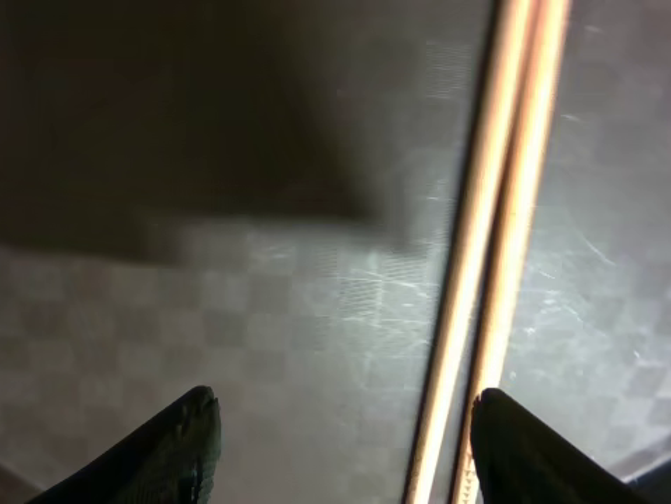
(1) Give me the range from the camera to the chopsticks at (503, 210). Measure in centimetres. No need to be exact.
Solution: about 12 cm
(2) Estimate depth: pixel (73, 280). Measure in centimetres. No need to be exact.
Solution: about 12 cm
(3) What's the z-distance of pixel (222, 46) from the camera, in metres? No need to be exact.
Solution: about 0.10 m
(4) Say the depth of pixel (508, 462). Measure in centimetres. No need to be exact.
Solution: about 8 cm
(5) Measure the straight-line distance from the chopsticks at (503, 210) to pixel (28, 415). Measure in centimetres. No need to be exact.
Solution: about 15 cm
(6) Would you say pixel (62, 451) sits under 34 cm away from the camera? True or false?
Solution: true
